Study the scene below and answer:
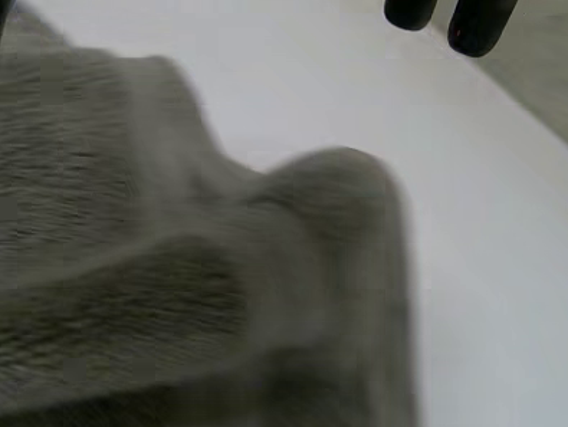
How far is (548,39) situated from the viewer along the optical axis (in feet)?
2.181

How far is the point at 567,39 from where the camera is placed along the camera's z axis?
0.649 metres

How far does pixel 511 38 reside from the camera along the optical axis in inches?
27.48

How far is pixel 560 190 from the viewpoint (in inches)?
21.43

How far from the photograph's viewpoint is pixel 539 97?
679 mm

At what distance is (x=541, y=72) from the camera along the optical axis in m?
0.675

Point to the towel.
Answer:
(120,318)

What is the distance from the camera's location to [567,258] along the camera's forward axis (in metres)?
0.461

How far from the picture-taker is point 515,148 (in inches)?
22.28

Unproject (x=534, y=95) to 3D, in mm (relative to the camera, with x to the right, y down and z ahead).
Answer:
(296, -141, 683)

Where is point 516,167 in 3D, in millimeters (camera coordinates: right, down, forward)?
(215, -43, 538)
